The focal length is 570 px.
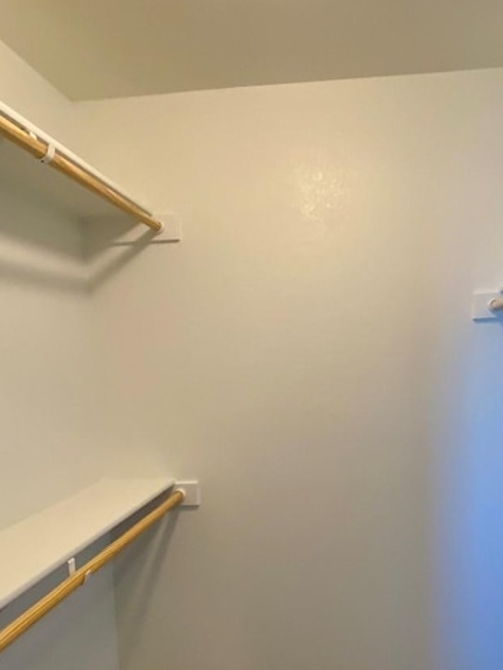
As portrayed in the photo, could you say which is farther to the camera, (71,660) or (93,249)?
(93,249)

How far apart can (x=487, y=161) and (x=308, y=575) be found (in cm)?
149

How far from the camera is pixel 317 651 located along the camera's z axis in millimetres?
1865

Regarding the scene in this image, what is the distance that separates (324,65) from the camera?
182cm

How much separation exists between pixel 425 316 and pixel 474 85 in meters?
0.72

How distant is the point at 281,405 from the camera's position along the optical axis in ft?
6.24

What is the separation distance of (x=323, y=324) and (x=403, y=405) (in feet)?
1.24

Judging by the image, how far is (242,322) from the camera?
76.2 inches

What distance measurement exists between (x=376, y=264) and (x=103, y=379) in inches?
39.4

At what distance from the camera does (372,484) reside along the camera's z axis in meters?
1.84

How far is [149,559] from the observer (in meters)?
1.97

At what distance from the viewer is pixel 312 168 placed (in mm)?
1911

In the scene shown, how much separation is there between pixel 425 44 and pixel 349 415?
1.10m

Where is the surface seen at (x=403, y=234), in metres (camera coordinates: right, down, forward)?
(0.50, -0.31, 1.85)

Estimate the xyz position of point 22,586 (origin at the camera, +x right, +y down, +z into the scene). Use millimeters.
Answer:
(-440, 491, 1085)

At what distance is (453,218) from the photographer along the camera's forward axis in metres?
1.83

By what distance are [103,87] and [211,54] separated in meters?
0.40

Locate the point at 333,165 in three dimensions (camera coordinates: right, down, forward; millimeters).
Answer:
(271, -529, 1899)

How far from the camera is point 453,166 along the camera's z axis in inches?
72.6
